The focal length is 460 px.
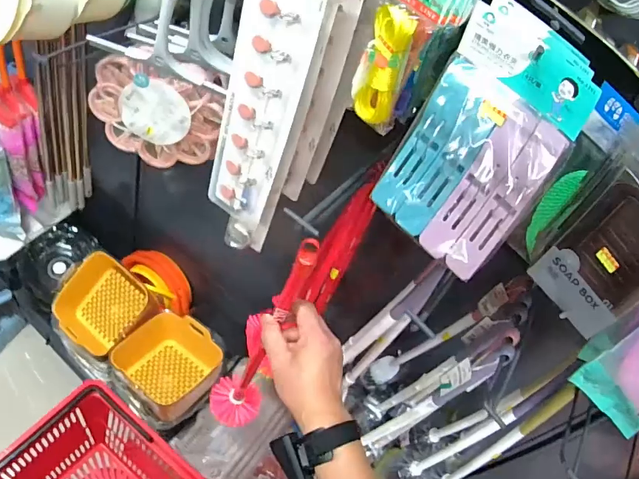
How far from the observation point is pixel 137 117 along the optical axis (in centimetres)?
84.0

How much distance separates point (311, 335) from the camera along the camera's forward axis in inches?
18.60

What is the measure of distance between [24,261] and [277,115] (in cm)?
104.2

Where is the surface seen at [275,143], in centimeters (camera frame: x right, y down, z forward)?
(-4.6, -10.9, 51.1)

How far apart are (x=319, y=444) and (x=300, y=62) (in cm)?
37.5

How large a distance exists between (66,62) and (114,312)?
2.282 ft

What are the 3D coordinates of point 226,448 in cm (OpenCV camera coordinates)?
(-21.7, 53.7, 107.0)

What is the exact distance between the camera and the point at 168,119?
838 millimetres

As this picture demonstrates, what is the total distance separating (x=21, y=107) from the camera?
91.6 cm

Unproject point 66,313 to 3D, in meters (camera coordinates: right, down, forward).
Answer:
(-0.661, 0.192, 1.053)

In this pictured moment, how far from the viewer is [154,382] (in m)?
1.094

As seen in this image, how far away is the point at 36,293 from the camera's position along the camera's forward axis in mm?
1095

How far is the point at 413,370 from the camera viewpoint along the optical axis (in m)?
0.937

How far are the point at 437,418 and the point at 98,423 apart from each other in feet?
2.346

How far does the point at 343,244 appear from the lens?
2.411 feet

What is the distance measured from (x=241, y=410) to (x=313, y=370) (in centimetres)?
35.0

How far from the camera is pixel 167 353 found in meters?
1.140

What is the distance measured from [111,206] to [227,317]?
1.631 feet
